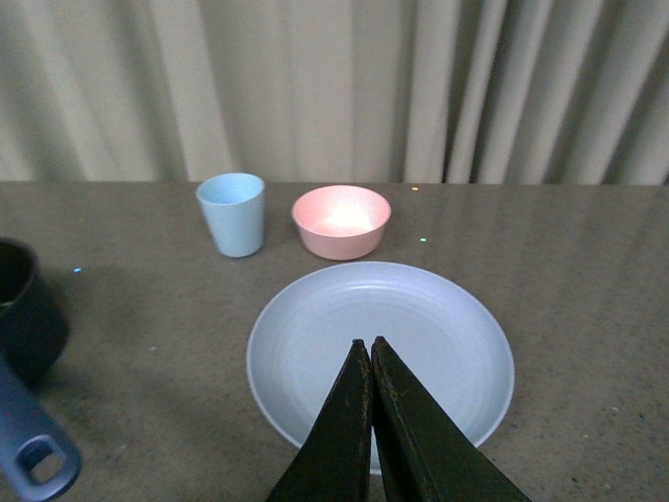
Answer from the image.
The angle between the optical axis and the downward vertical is 54 deg.
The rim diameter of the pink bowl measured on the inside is 12 cm.
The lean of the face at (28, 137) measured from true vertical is 4 deg.
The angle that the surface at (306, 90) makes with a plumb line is 5 deg.
